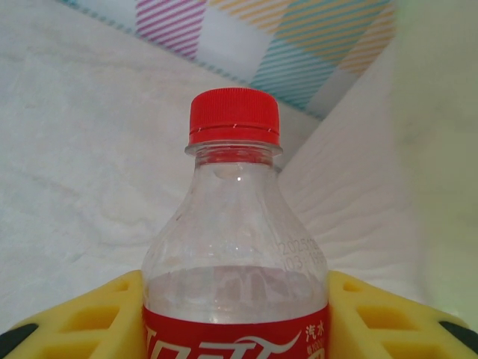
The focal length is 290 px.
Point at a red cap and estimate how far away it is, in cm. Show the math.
Pixel: (234, 114)
Edges: (190, 116), (278, 116)
Apparent span = 278 - 190 = 88 px
Actual span: about 2.7 cm
Distance from the camera = focal length * actual span / apparent span = 290 * 2.7 / 88 = 8.9 cm
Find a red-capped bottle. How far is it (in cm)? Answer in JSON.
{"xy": [234, 269], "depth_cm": 6.7}
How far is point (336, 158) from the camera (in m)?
0.205
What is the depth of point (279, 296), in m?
0.066
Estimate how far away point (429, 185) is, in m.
0.129
